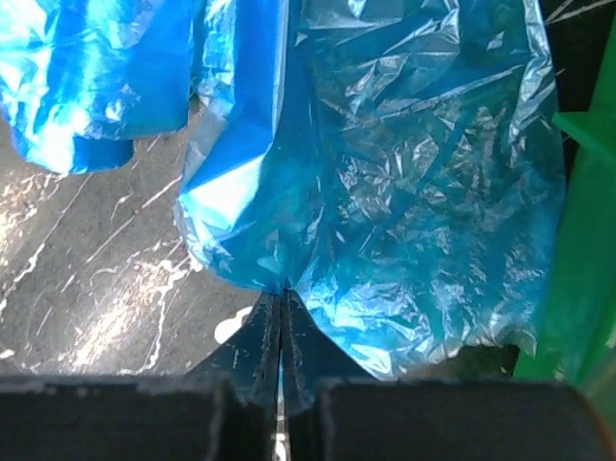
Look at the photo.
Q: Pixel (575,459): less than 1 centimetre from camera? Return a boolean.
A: False
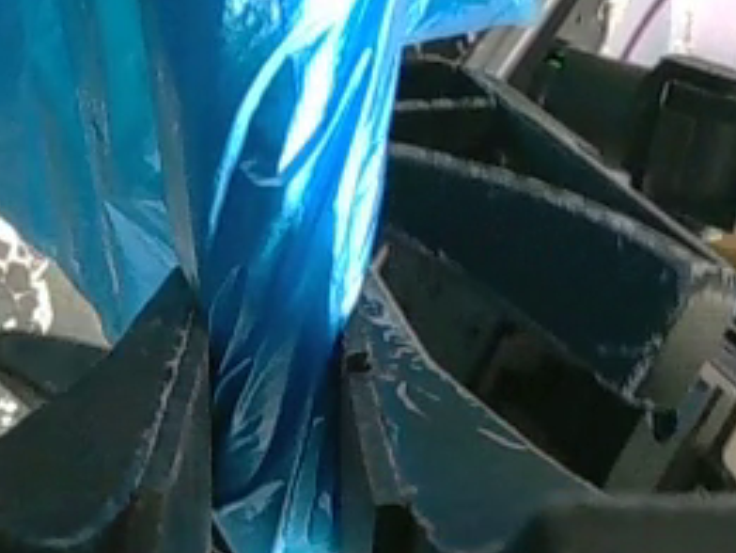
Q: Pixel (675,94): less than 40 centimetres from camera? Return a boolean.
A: False
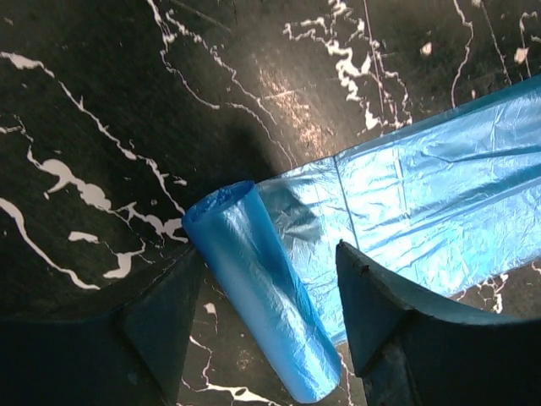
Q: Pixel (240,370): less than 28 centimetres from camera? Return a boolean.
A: True
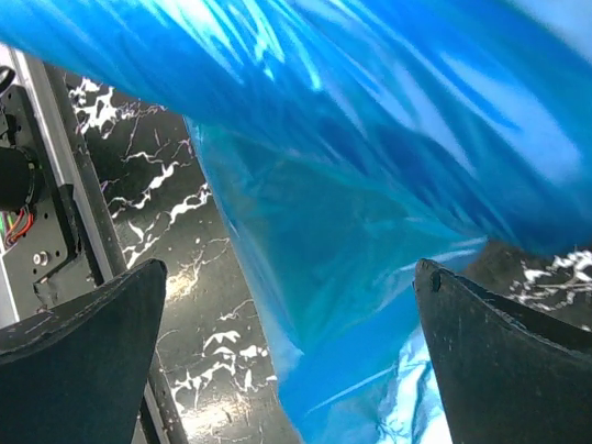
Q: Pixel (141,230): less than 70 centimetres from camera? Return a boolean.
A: True
